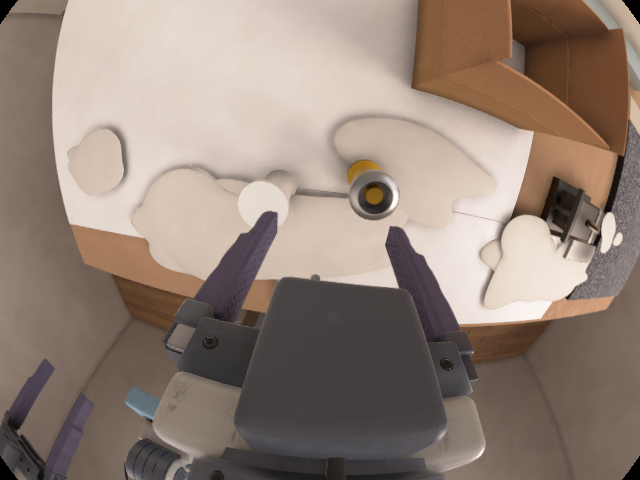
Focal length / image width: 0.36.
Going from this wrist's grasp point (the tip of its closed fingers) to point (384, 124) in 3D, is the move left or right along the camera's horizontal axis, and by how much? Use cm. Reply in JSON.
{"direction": "right", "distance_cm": 6.9}

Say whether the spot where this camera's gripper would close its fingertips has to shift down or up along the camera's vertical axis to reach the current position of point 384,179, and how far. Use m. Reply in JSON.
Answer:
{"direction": "up", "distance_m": 0.045}

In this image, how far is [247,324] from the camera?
0.795 meters

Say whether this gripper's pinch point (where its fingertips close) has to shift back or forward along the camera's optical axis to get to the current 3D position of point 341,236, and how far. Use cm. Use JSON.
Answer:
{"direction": "forward", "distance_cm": 15.8}

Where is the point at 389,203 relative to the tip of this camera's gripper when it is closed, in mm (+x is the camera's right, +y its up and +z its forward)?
(56, 26, 41)

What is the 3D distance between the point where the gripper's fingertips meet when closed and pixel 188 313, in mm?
118

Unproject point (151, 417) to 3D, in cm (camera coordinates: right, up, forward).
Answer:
(-31.8, -33.5, 26.3)

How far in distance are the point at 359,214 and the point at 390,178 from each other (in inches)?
1.76

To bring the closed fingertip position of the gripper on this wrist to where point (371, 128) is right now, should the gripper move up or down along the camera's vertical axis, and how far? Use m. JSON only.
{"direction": "up", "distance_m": 0.126}

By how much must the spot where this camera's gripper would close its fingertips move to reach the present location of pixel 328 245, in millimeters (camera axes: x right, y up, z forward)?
(3, -16, 167)

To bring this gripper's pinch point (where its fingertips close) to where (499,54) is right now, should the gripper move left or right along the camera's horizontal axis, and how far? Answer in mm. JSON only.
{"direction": "right", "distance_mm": 95}

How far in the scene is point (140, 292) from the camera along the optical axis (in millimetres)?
1608

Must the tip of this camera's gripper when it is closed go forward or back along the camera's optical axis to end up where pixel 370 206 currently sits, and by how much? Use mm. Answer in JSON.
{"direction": "forward", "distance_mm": 54}

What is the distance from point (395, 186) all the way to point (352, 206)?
44mm

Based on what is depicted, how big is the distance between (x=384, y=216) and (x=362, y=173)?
4.6cm

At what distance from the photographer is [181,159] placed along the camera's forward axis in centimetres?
29.6

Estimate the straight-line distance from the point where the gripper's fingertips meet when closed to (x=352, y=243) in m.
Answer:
0.168

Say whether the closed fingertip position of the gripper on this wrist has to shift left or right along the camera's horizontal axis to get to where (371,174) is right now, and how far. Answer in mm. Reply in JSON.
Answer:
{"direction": "right", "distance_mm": 36}

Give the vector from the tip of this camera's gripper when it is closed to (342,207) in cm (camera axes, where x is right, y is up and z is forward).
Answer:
(2.0, 3.5, 13.8)

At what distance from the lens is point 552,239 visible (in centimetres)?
30.1
